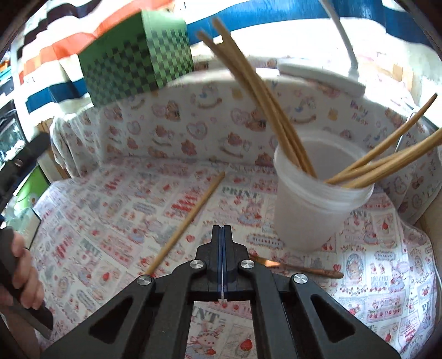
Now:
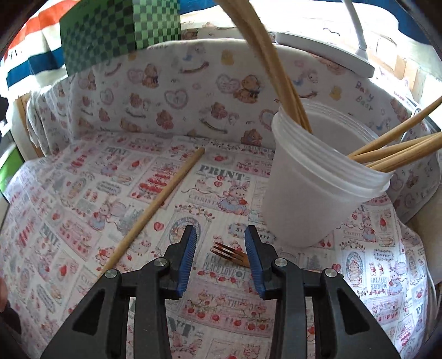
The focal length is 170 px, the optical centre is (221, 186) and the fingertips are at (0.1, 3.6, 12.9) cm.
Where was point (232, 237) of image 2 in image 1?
[249, 244]
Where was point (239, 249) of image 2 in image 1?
[255, 254]
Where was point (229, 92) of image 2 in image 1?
[241, 123]
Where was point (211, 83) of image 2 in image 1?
[226, 116]
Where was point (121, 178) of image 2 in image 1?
[155, 200]
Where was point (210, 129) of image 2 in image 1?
[228, 155]
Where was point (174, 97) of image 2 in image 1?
[195, 129]
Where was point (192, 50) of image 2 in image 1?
[206, 88]
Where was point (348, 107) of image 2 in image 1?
[344, 125]
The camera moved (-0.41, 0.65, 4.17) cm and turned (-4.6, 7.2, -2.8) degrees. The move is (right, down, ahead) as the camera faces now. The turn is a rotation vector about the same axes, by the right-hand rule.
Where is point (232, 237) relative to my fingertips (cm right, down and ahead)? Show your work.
In image 1: (249, 244)
Lens distortion: small
With the camera's turn undone = (249, 244) rotated by (4.6, -7.2, 2.8) degrees = (225, 229)
Parallax in y = 229 - 237 = -8 px, too small to triangulate
Depth ~ 14.7 cm
Right of the camera ~ 1.1 cm
Down from the camera ~ 4.5 cm
Offset = (right, down, depth) - fingertips = (1.1, 4.5, 14.7) - (0.1, 3.6, 12.9) = (1.0, 0.9, 1.8) cm
Between the fingers? maybe
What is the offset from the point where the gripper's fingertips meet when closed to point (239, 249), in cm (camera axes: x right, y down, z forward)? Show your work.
In image 1: (255, 254)
Lens distortion: too large to triangulate
Depth ~ 13.9 cm
Right of the camera ~ 1.6 cm
Down from the camera ~ 5.5 cm
Offset = (right, down, depth) - fingertips = (1.6, 5.5, 13.9) - (0.1, 3.6, 12.9) = (1.5, 1.9, 1.0) cm
Between the fingers? no
